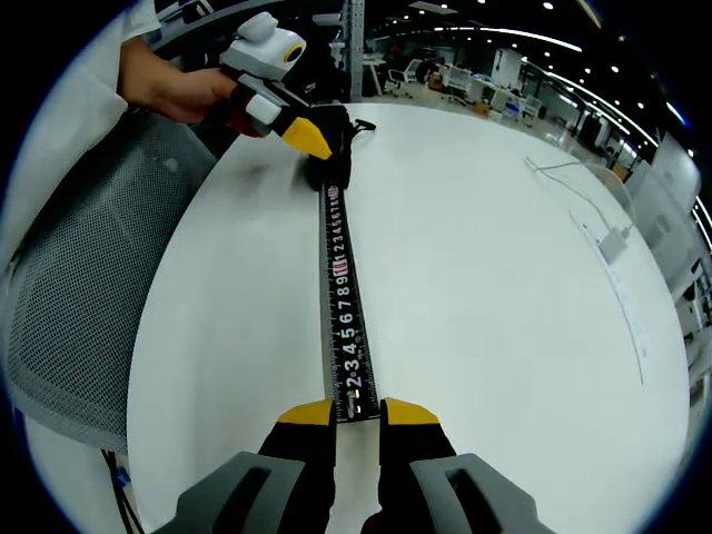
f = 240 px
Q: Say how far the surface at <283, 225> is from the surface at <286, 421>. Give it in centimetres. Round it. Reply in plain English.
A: The segment joining the surface at <283, 225> and the surface at <286, 421> has a length of 18 cm.
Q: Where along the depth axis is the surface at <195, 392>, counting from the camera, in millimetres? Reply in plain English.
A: The range from the camera to the surface at <195, 392> is 128 mm.
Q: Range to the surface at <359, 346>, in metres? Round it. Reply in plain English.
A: The camera is separated from the surface at <359, 346> by 0.12 m.
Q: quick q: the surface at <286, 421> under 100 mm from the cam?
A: Yep
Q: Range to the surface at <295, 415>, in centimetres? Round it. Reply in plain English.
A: The surface at <295, 415> has a depth from the camera of 8 cm.
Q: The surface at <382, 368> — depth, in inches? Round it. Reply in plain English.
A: Relative to the camera, the surface at <382, 368> sits at a depth of 6 in.
